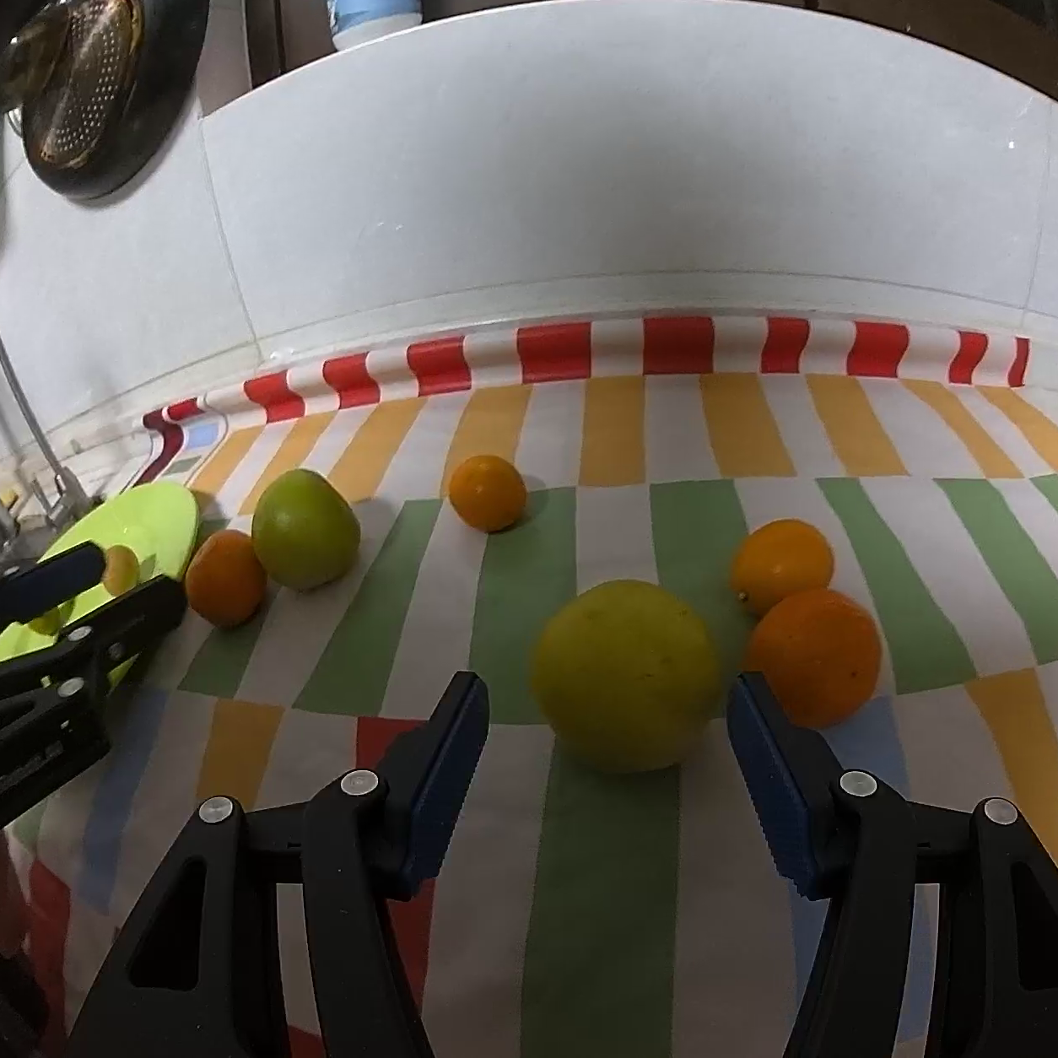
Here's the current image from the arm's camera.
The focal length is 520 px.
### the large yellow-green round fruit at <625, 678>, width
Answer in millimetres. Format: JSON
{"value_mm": 46}

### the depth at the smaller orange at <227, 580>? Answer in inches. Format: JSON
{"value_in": 6.8}

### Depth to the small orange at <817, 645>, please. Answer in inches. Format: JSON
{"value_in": 5.1}

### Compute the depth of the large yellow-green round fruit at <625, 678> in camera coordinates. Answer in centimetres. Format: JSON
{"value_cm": 11.8}

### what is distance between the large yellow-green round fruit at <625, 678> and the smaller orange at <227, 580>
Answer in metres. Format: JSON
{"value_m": 0.169}

